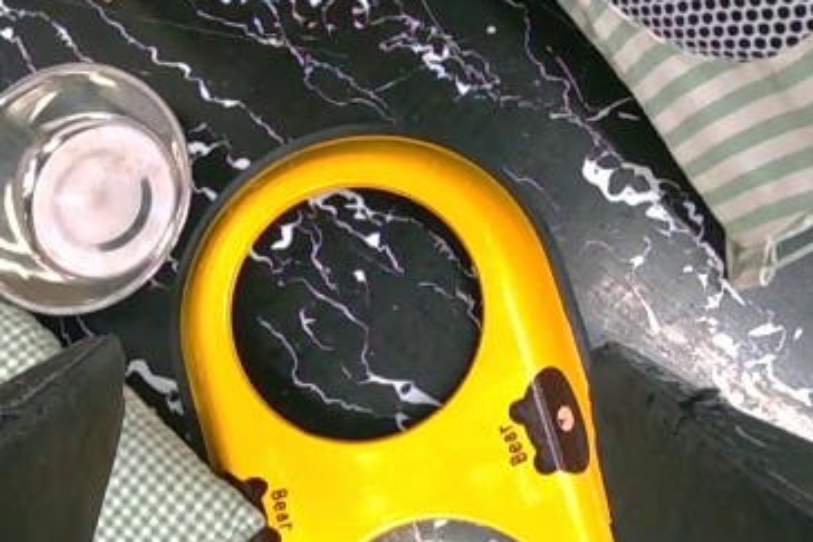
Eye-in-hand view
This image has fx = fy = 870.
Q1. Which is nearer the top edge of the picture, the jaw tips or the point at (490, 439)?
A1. the jaw tips

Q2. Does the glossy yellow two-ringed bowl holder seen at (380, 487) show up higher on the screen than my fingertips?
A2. no

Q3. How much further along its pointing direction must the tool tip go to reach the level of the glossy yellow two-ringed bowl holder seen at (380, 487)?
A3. 101mm

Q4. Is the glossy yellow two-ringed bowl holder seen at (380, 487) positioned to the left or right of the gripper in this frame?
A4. right

